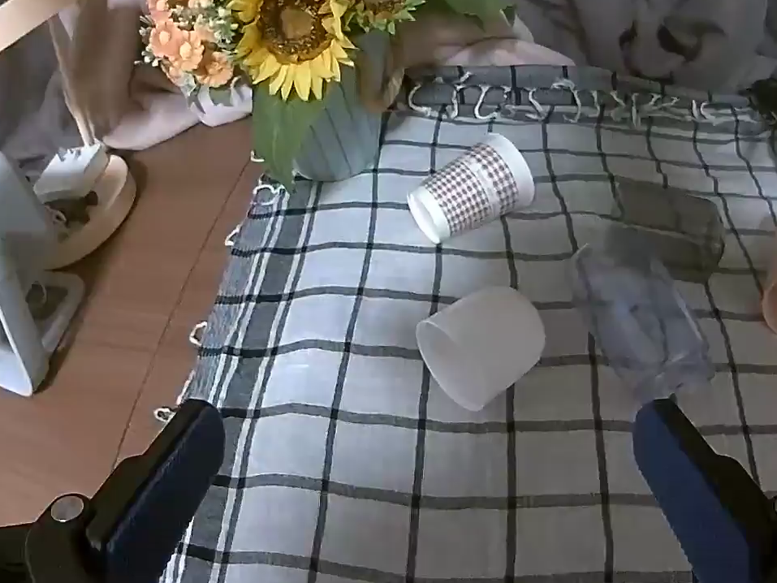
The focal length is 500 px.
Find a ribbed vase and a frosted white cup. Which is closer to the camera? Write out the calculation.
Ribbed vase: pixel (346, 140), depth ≈ 46.9 cm
Frosted white cup: pixel (480, 347), depth ≈ 29.4 cm
Depths: 29.4 < 46.9
Closer: frosted white cup
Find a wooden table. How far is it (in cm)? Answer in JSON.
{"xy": [141, 278], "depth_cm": 43.8}
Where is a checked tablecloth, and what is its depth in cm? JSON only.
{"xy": [434, 522], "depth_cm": 27.8}
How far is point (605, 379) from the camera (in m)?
0.337
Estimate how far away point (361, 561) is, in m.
0.262
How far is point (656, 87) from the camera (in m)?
0.535
